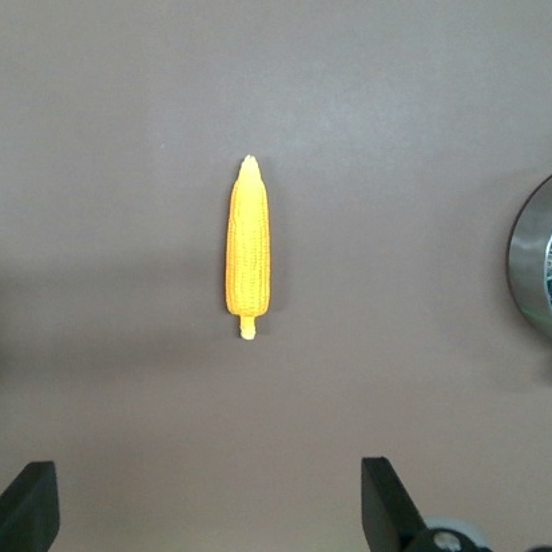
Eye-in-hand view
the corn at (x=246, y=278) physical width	4.6 cm
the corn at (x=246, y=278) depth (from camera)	57.8 cm
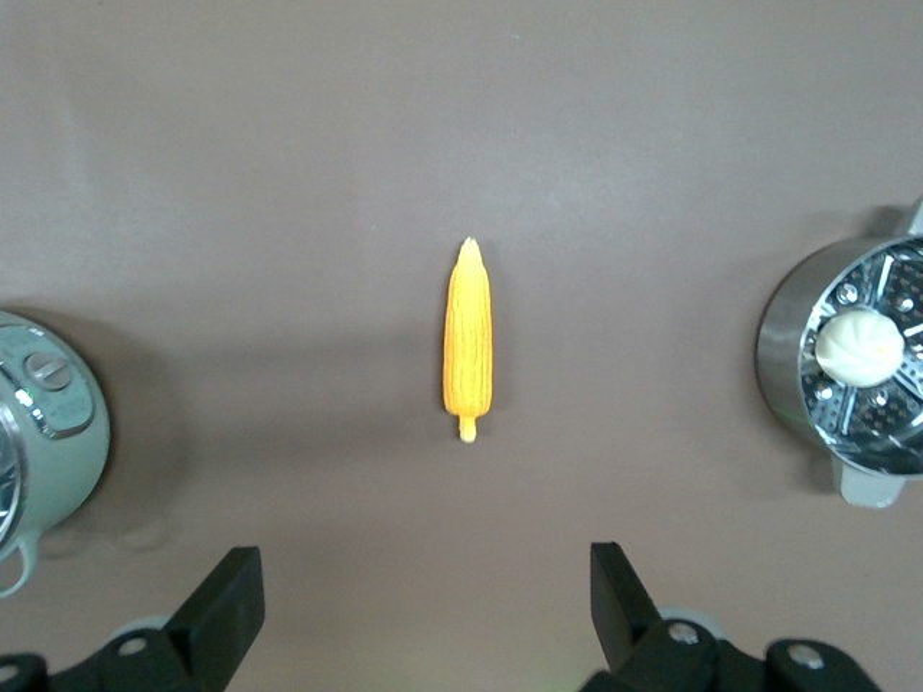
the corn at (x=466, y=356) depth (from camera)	55.9 cm
